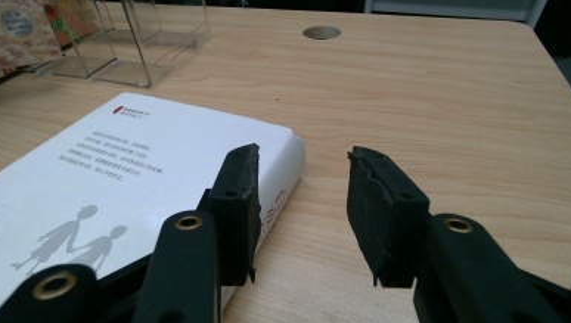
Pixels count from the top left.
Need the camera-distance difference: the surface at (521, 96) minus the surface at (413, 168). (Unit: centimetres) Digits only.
6.3
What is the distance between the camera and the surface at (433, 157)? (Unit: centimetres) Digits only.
23.2
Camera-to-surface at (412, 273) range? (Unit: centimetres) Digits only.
7.8
